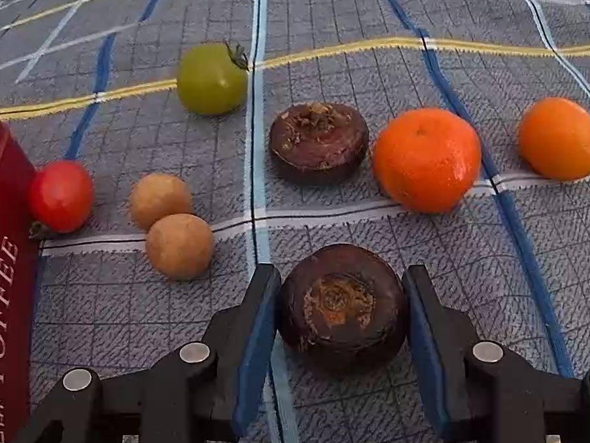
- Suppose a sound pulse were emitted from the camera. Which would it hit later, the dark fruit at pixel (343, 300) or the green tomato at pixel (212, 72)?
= the green tomato
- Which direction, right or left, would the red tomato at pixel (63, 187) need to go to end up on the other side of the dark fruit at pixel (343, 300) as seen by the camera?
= right
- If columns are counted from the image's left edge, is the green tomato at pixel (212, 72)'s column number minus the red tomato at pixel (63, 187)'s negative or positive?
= positive
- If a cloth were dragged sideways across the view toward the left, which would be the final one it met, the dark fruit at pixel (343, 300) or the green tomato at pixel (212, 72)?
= the green tomato
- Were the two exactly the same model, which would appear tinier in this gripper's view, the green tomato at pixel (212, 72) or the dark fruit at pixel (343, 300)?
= the green tomato
